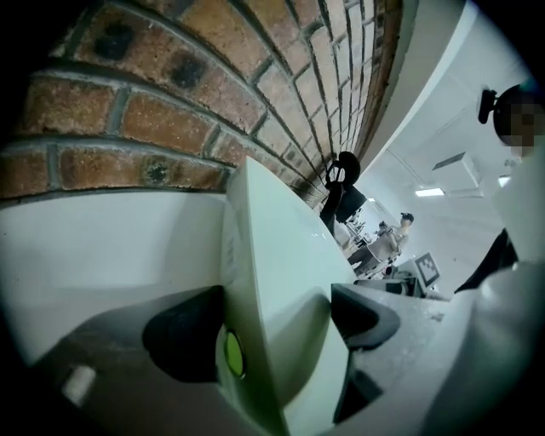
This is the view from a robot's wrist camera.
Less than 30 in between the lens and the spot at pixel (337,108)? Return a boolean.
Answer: True
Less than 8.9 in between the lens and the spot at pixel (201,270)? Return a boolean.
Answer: True
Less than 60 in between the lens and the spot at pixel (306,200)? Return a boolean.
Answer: True
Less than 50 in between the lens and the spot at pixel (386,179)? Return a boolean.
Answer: False
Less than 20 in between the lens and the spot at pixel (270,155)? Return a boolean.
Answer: True
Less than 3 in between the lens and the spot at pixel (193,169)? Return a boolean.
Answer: False
